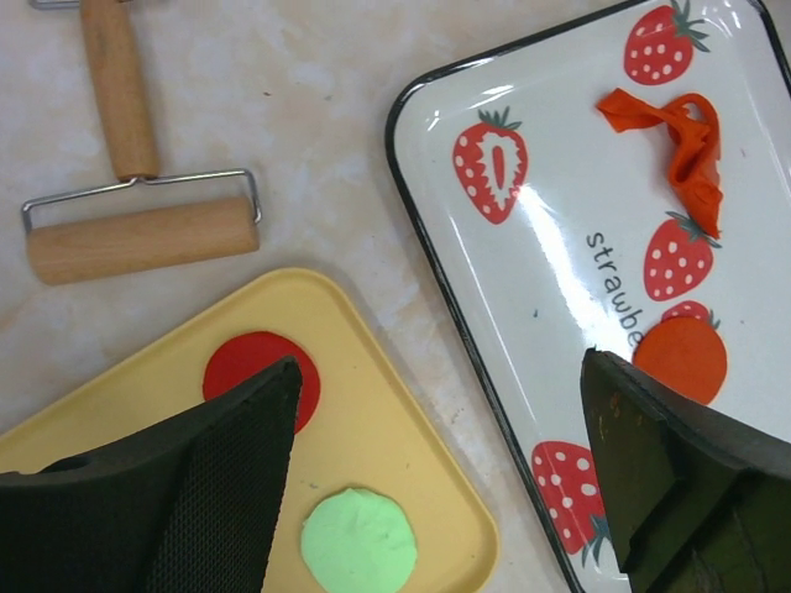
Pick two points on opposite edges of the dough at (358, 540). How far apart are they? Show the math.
Actual size ≈ 6.4 cm
Edge pixels: (302, 540), (414, 540)
Apparent size = 414 − 302 = 112 px
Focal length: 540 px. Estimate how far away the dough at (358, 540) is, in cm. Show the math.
Distance = focal length × actual size / apparent size = 540 × 6.4 / 112 = 30.9 cm
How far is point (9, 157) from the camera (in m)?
0.279
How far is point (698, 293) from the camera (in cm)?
34.5
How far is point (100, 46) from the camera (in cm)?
26.5
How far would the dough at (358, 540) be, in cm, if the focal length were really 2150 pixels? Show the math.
Distance = focal length × actual size / apparent size = 2150 × 6.4 / 112 = 122.9 cm
